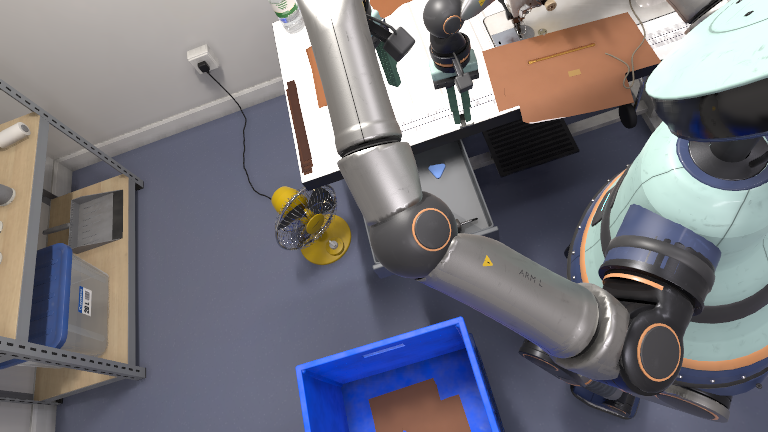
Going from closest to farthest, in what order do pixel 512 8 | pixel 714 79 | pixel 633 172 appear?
pixel 714 79 → pixel 633 172 → pixel 512 8

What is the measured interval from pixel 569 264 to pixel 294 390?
3.951 ft

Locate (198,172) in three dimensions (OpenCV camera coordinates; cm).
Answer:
(-83.3, -19.5, 226.2)

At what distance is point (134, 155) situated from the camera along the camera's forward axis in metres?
2.40

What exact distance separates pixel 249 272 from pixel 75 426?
0.85 metres

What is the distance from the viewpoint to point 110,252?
2066 millimetres

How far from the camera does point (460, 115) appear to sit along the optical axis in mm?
999

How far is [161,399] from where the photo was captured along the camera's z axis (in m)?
1.85

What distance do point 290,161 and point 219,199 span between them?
1.141 ft

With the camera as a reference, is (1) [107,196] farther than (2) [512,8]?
Yes

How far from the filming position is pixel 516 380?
159.5cm

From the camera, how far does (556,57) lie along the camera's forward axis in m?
1.16

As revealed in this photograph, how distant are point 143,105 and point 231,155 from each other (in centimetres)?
43.3

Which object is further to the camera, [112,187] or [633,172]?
[112,187]

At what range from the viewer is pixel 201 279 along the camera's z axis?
202.7 cm

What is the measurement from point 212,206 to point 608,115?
1.61 meters

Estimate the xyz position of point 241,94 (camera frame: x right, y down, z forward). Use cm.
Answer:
(-64.3, -54.8, 227.4)

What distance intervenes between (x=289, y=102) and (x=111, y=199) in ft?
4.28

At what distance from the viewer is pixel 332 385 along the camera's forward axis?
131.5 centimetres

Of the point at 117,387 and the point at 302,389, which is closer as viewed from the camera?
the point at 302,389

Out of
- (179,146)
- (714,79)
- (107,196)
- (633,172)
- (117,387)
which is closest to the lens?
(714,79)

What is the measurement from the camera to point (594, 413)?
1506 mm

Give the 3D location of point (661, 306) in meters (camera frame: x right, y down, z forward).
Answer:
(0.305, 0.099, 0.553)
